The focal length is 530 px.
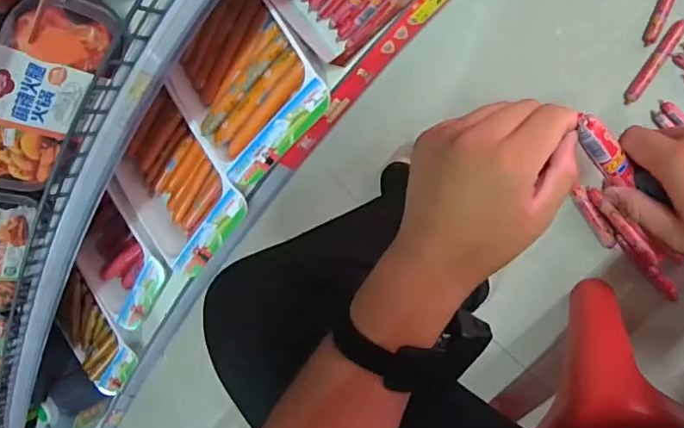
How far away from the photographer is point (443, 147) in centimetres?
31.2

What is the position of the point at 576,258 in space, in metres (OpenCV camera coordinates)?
(0.378, 0.078, 0.805)

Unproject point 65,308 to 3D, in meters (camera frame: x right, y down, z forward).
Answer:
(-0.625, 0.212, 1.041)

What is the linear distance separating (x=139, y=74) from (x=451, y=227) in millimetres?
359

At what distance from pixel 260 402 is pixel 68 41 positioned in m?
0.37

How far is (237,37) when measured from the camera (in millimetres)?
794

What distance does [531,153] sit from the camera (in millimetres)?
286

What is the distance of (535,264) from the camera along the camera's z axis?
2.695 ft

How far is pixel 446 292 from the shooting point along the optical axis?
324 millimetres

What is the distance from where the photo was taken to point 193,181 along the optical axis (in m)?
0.89

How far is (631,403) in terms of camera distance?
0.56m

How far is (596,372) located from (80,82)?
69.4 centimetres

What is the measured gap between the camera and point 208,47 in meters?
0.82

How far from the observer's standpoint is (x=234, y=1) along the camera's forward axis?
775 mm

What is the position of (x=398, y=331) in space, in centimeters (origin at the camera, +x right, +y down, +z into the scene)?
(3.4, 7.5, 33.6)
